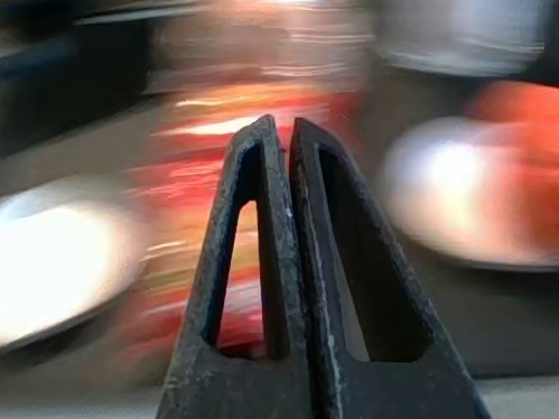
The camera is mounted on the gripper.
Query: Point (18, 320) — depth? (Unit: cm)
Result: 38.7 cm
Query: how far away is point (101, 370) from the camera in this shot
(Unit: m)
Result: 0.368 m
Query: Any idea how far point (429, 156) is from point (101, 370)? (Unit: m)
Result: 0.214 m
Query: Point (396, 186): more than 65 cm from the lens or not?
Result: no
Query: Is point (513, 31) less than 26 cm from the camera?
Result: no
